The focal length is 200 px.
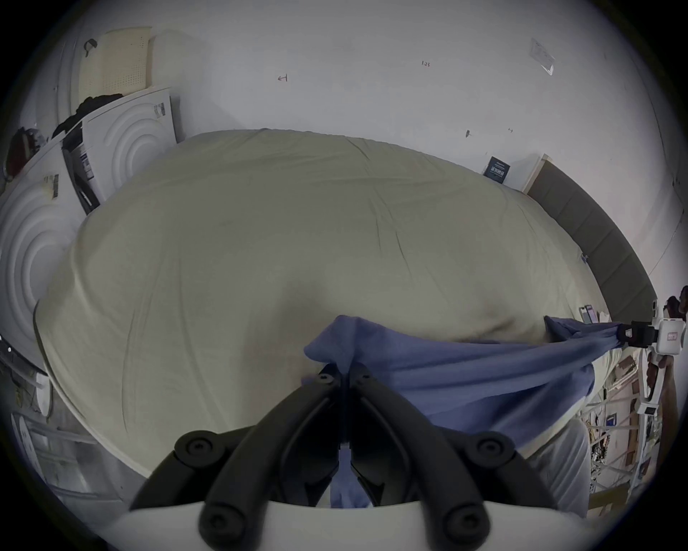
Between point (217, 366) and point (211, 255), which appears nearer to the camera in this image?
point (217, 366)

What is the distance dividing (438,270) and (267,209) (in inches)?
12.37

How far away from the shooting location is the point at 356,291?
26.3 cm

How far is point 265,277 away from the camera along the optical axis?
0.254 meters

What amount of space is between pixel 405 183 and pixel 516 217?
488 millimetres

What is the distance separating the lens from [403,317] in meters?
0.250

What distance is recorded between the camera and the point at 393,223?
368 mm

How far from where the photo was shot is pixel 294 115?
0.784 metres

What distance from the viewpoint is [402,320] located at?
0.810 ft

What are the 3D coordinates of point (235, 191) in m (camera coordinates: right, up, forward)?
(-0.230, 0.177, 0.365)

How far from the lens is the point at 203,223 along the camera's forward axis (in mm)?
297

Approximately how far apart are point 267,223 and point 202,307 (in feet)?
0.562

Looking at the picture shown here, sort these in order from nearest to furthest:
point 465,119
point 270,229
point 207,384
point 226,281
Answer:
point 207,384 → point 226,281 → point 270,229 → point 465,119

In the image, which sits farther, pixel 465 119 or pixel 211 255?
pixel 465 119

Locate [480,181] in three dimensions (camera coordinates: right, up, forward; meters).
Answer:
(0.618, 0.432, 0.730)

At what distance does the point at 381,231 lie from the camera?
34.7 centimetres

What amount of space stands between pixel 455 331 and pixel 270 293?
9.86 inches

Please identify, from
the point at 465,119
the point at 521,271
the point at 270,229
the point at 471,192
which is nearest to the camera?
the point at 270,229

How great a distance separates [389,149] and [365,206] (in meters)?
0.547

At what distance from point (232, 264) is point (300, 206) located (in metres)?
0.168

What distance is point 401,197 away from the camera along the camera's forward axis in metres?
0.438

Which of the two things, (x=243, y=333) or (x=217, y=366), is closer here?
(x=217, y=366)

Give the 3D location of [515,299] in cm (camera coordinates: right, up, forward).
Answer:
(33.7, -4.6, 30.7)
